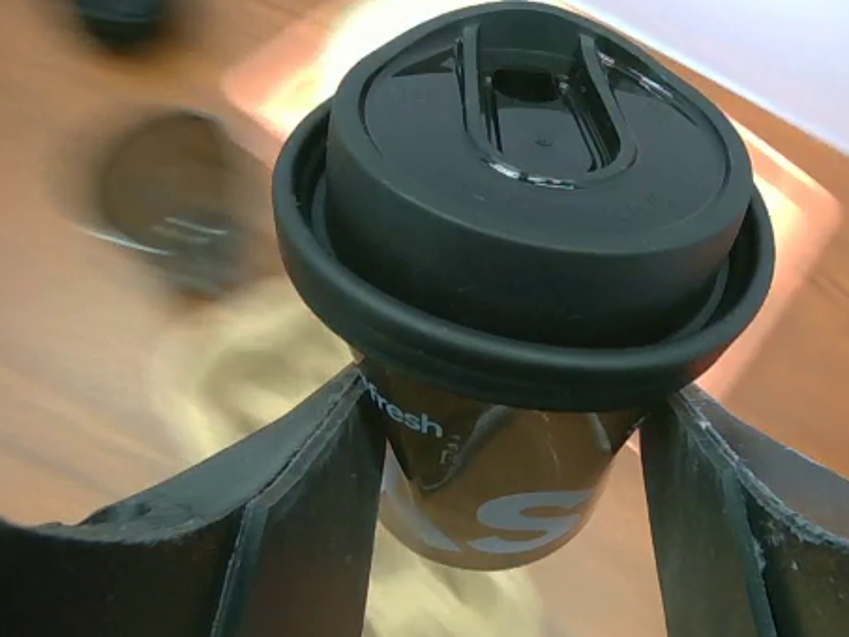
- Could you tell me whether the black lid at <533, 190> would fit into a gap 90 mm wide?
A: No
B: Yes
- B
